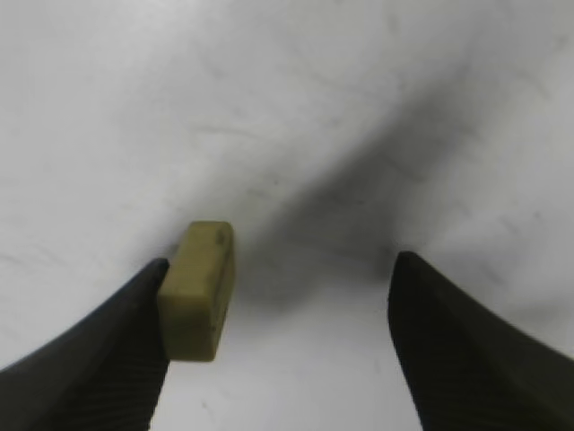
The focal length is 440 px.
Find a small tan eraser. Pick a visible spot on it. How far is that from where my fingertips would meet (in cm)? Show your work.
Where the fingertips would meet: pixel (284, 291), depth: about 12.1 cm
Small tan eraser: pixel (198, 289), depth: about 9.9 cm
Forward = object depth - fingertip depth = 9.9 - 12.1 = -2.2 cm
Right of the fingertips: about -1.9 cm
Down from the fingertips: about -0.5 cm
Distance = sqrt(forward^2 + right^2 + down^2) = sqrt((-2.2)^2 + (-1.9)^2 + (-0.5)^2) = 2.9 cm
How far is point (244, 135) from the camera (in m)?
0.112
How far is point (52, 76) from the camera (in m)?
0.108
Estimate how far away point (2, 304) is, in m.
0.147
